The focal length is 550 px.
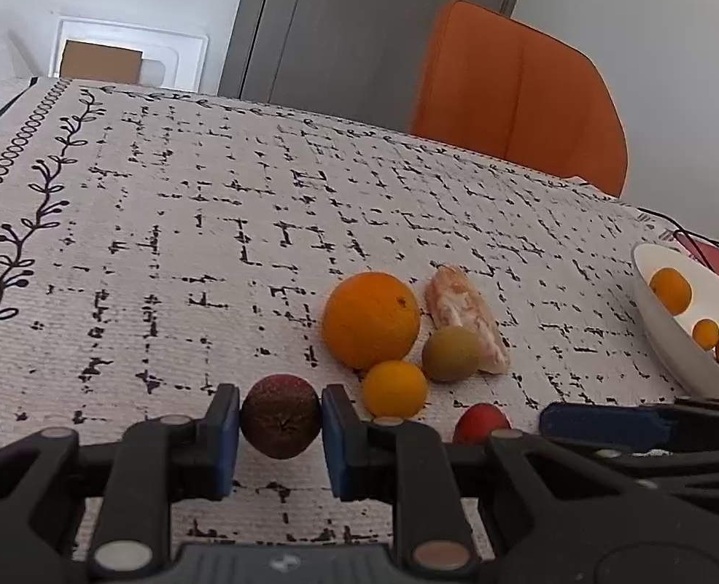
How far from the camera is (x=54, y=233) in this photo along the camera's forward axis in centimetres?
22.7

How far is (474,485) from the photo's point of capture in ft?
0.33

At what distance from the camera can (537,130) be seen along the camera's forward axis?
884mm

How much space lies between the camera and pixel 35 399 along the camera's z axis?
0.513ft

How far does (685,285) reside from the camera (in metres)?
0.37

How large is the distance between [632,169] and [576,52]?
0.45 m

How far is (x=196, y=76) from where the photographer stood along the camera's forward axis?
151.1 centimetres

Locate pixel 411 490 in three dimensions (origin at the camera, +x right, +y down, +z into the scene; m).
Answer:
(0.009, 0.031, 0.080)

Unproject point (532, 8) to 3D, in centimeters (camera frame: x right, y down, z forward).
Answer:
(60.2, -91.7, 155.7)

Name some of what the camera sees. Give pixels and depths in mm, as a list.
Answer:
- dark red rough-skinned fruit (280, 415): 137 mm
- white bowl (676, 344): 302 mm
- large orange (371, 320): 212 mm
- white cloth (144, 249): 241 mm
- orange chair (519, 96): 857 mm

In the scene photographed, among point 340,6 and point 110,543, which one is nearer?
point 110,543

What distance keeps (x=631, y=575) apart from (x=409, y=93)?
1.84 metres

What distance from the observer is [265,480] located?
0.558 feet

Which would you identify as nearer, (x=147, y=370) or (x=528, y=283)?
(x=147, y=370)

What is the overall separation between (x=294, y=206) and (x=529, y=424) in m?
0.18

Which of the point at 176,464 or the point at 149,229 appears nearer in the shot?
the point at 176,464

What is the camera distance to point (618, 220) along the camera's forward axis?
0.54 metres

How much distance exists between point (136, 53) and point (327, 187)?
1.35 meters
